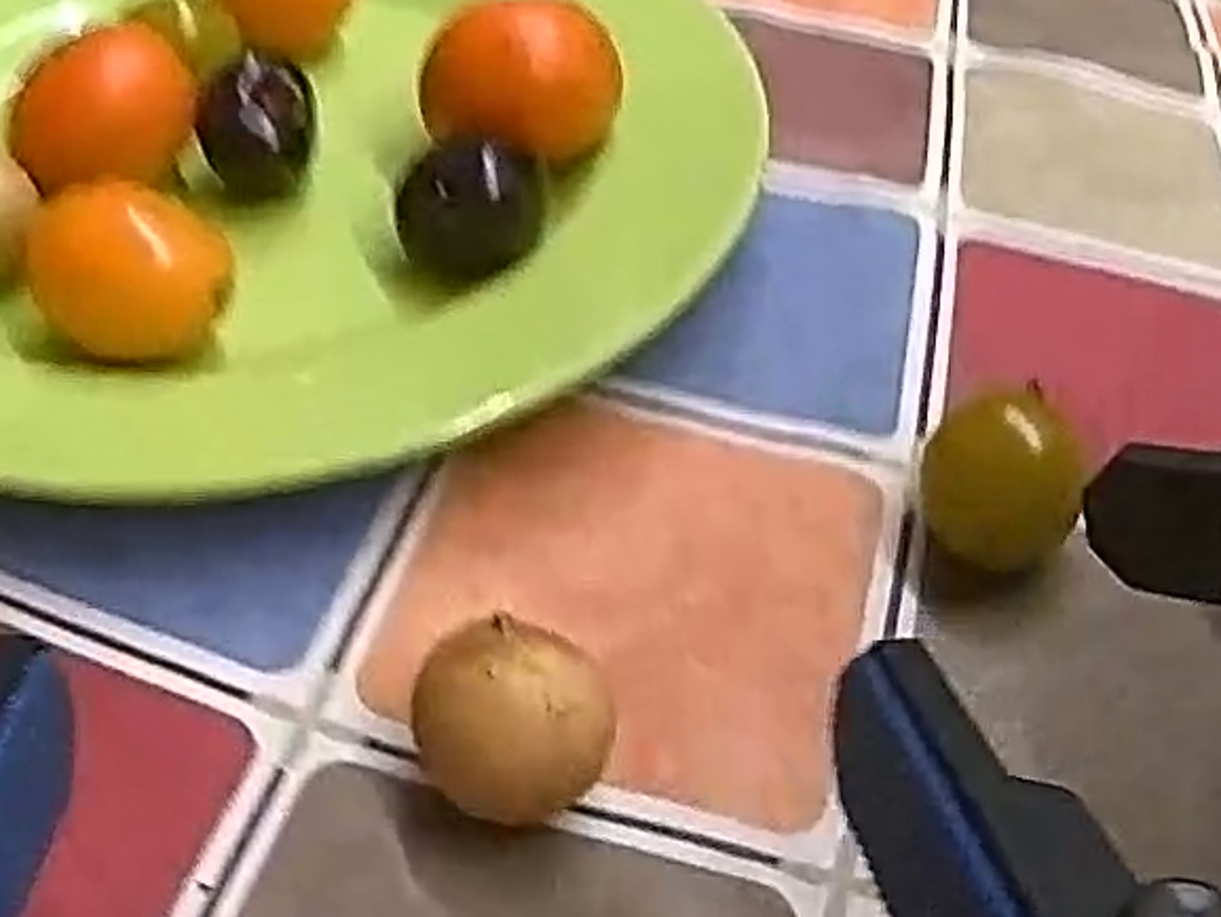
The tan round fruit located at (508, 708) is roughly 3 cm across.
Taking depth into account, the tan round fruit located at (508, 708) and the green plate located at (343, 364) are 8 cm apart.
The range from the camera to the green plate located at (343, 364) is 21 cm.
